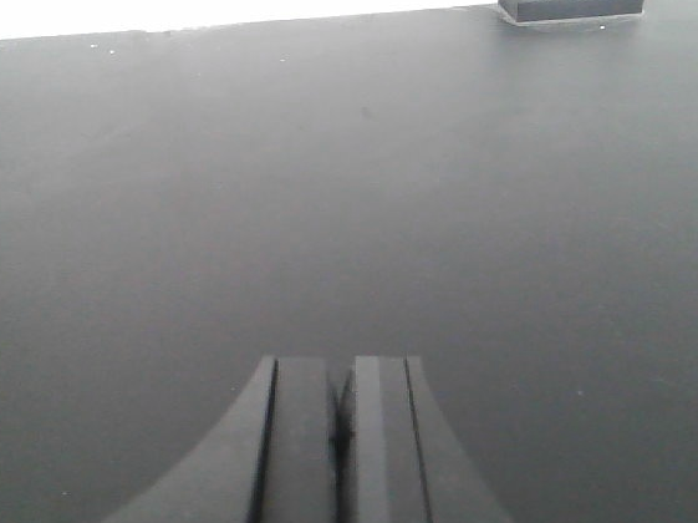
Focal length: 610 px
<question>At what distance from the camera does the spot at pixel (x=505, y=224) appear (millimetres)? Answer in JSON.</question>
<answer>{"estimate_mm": 384}</answer>
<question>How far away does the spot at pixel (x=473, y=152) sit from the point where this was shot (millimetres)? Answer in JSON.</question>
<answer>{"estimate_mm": 469}</answer>
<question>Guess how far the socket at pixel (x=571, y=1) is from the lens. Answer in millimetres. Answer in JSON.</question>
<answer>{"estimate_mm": 756}</answer>
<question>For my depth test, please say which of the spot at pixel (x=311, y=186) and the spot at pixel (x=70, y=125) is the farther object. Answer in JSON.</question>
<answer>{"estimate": "spot at pixel (x=70, y=125)"}</answer>
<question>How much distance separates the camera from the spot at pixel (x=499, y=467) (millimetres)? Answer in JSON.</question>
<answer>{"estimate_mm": 273}</answer>
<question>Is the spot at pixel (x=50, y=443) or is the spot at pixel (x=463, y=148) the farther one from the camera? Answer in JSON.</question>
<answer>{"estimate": "spot at pixel (x=463, y=148)"}</answer>
